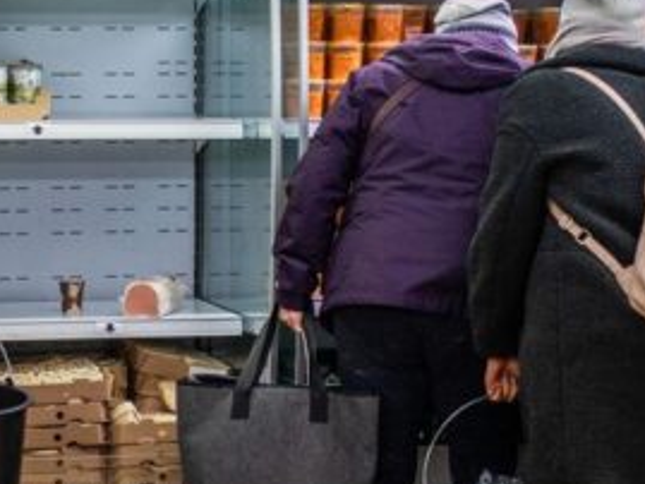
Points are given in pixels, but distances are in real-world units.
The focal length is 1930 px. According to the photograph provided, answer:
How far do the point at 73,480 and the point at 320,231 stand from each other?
0.96 meters

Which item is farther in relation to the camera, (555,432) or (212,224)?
(212,224)

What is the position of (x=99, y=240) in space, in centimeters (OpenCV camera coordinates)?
(-64, 0, 550)

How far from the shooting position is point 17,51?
5396mm

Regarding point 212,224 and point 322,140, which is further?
point 212,224

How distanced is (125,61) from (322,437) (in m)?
1.65

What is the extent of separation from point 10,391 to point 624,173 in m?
1.39

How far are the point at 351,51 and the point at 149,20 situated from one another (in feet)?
2.33

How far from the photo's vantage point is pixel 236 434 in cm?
428

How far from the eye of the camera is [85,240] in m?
5.48

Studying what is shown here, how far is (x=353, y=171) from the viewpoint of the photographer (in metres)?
4.48

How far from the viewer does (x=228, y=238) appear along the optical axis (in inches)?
209

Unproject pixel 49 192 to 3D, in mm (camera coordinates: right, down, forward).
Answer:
(-776, -140, 5450)

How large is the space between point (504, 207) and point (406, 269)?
0.37 meters

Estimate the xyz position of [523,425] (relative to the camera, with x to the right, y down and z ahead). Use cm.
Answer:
(42, 39, 415)

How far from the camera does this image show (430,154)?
172 inches

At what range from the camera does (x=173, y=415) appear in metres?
4.95

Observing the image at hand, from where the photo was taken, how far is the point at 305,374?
4748 mm

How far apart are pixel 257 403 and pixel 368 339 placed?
0.32m

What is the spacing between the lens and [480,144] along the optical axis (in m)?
4.40
